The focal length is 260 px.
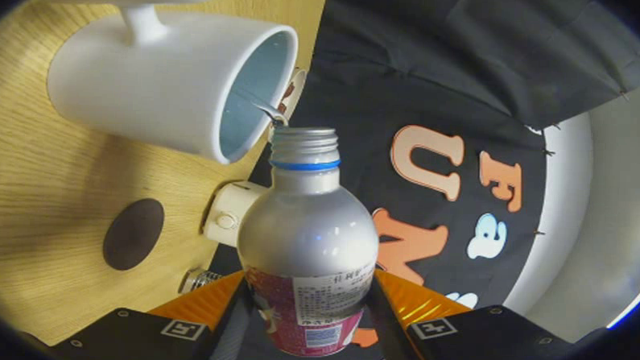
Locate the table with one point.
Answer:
(14,186)

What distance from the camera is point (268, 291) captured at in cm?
10.6

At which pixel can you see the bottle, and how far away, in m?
(307, 246), 0.096 m

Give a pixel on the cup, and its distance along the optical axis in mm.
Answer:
(167, 89), 56 mm

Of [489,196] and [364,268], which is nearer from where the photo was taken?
[364,268]

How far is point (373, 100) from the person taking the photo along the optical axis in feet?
2.451

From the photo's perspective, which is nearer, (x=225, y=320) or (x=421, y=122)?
(x=225, y=320)

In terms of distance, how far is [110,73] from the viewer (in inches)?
2.03

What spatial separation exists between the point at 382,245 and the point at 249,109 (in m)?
0.693

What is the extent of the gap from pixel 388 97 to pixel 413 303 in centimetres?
75.4

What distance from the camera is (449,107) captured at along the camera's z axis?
0.768m

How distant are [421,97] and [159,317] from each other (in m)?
0.863

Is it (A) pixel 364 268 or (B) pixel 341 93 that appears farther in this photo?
(B) pixel 341 93

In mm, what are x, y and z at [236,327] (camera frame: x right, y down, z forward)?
(-36, 76, 96)

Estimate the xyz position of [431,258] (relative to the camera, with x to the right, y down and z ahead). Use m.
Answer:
(0.352, 0.281, 0.740)

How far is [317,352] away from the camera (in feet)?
0.409

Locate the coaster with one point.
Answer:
(133, 234)

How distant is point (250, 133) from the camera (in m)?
0.121

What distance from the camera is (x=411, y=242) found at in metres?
0.731

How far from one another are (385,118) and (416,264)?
51.4 centimetres

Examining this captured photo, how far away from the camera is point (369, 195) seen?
0.737 metres
